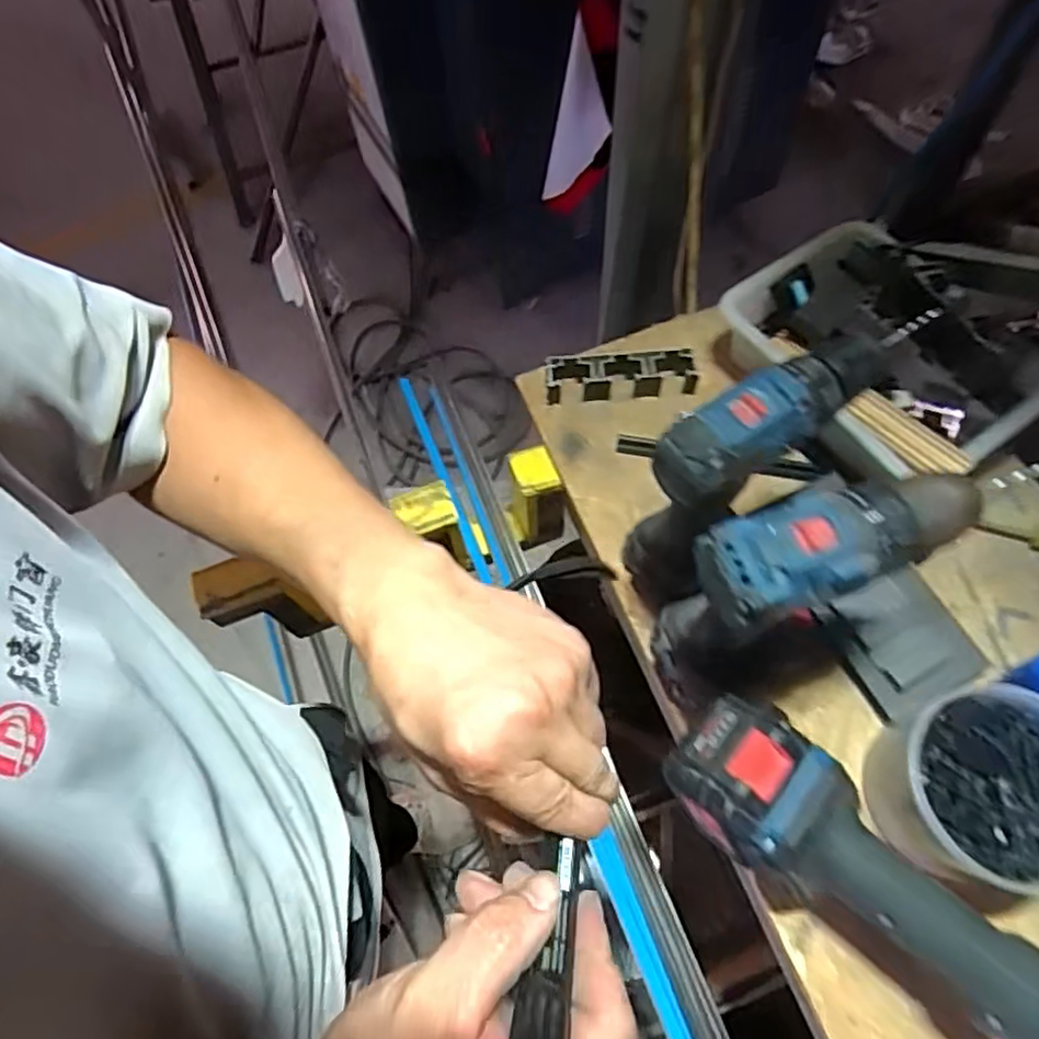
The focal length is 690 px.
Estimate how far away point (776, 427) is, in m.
0.440
